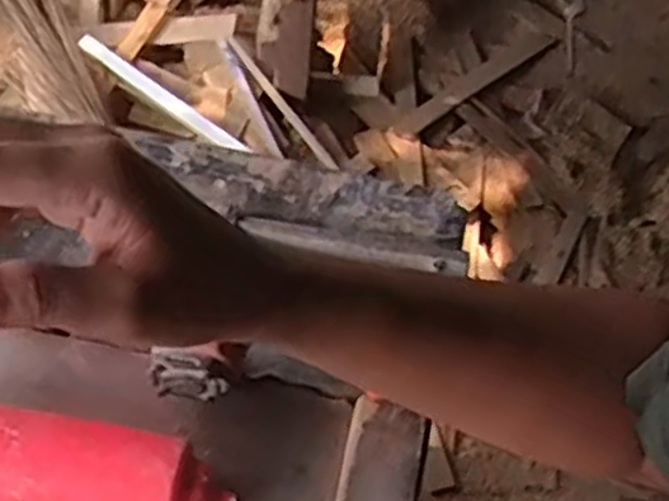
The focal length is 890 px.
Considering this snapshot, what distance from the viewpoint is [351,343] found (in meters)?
0.382

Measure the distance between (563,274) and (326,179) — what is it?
41.89 inches

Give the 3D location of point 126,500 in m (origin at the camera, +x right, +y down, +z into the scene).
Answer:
(-0.144, 0.173, 0.598)

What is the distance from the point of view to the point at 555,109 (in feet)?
6.311

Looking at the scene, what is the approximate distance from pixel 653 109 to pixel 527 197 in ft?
1.314

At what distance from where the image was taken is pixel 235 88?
1.778 m

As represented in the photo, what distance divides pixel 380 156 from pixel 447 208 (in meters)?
1.053

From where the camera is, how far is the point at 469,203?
174.3cm

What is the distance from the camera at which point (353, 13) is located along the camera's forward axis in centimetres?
203.7

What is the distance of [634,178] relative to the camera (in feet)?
6.075

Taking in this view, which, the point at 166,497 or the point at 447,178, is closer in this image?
the point at 166,497

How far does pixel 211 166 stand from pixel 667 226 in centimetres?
128.0

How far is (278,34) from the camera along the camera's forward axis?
63.93 inches

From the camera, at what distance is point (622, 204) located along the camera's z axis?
1.809 metres

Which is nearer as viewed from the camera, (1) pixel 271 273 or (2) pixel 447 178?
(1) pixel 271 273

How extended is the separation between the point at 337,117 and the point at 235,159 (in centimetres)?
106.4

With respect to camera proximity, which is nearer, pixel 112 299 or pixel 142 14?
pixel 112 299

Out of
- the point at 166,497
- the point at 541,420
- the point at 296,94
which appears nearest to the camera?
the point at 541,420

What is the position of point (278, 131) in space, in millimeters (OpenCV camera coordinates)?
(-113, -231, 1766)

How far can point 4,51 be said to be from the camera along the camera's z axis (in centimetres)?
196.1

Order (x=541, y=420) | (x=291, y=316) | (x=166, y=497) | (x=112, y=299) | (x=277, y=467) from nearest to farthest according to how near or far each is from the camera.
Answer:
(x=112, y=299), (x=291, y=316), (x=541, y=420), (x=166, y=497), (x=277, y=467)

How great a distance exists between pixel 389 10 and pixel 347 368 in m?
1.733

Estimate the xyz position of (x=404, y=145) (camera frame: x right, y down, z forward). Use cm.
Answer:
(13.6, -20.7, 182.1)
